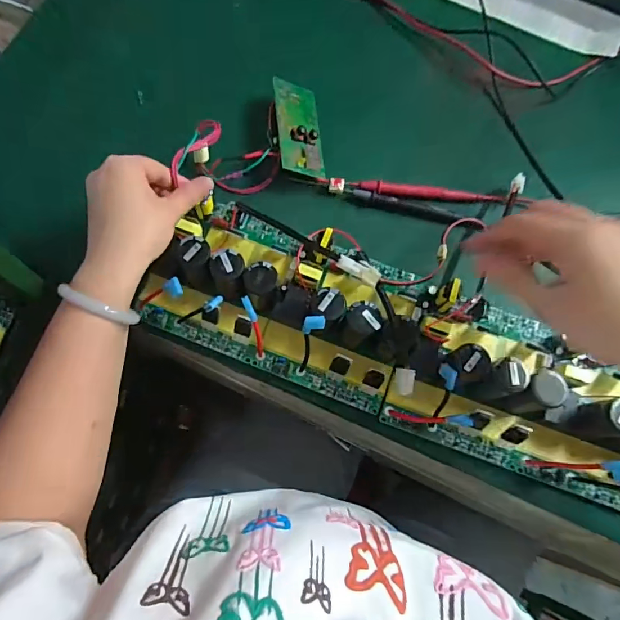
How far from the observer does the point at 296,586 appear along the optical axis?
22.7cm

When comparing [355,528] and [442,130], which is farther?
[442,130]

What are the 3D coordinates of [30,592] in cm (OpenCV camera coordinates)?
(-14.2, 14.4, 20.1)

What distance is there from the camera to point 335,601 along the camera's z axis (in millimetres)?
232

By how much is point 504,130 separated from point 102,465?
51.0 cm

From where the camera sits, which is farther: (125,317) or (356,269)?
(356,269)

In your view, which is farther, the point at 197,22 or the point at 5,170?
the point at 197,22

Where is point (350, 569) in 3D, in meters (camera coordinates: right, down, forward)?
(0.022, 0.152, 0.251)

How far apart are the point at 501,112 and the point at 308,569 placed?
480mm

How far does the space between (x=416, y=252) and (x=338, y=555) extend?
0.304 m

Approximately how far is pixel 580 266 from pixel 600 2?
41.8cm

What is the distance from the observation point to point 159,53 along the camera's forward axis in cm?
49.4

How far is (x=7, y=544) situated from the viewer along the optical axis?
0.736 ft

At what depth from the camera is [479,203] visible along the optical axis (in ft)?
1.563

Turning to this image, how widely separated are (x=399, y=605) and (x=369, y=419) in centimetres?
16.7

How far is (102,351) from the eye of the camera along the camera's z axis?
0.313m

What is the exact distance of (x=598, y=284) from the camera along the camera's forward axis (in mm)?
288

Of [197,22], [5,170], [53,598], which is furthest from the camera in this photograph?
[197,22]

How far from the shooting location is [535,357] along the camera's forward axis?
16.76 inches

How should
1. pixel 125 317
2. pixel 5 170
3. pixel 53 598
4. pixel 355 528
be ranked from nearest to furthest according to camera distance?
pixel 53 598 → pixel 355 528 → pixel 125 317 → pixel 5 170

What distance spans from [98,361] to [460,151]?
0.439m

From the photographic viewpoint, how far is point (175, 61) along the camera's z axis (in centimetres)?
50.0

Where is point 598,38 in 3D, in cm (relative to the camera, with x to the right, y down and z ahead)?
(30.6, -28.9, 54.1)
